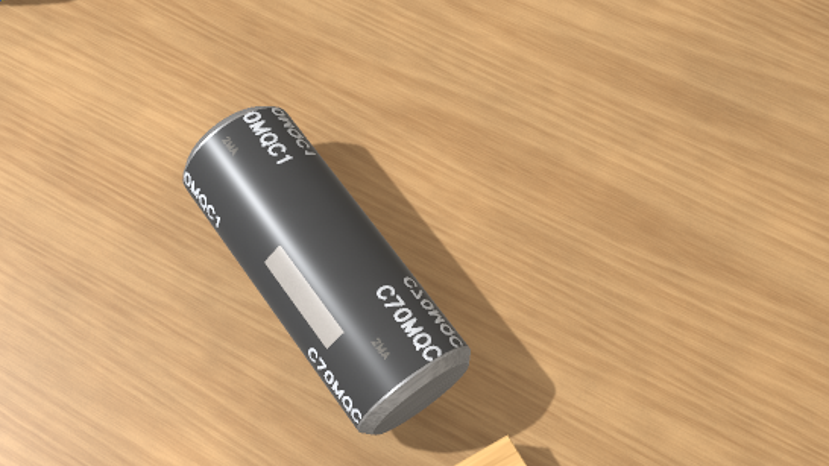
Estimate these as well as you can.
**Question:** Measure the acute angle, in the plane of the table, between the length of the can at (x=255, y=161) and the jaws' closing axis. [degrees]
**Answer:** 57°

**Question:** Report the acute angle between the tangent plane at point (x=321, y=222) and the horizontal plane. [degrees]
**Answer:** 15°

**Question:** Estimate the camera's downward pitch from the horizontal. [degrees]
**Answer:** 69°

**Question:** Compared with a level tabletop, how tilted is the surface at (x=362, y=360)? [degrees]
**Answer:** 26°

